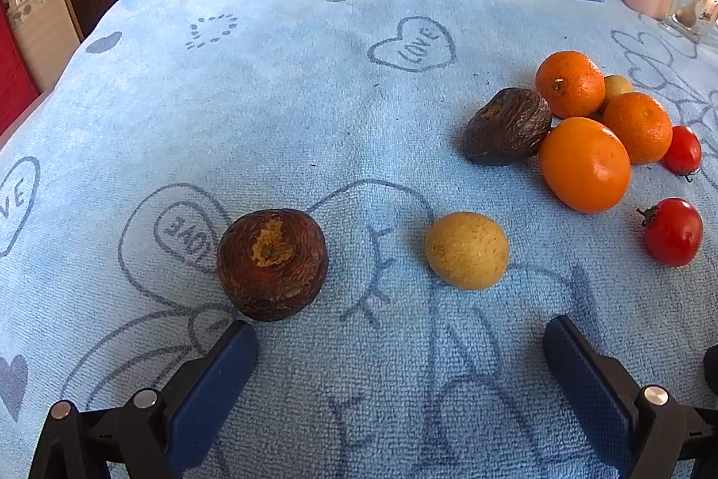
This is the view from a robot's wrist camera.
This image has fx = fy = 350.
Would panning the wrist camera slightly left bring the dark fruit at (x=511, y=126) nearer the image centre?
no
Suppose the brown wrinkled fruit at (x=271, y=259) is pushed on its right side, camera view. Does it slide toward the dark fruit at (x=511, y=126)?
no
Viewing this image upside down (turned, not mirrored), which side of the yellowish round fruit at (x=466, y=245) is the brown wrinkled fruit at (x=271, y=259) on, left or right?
right
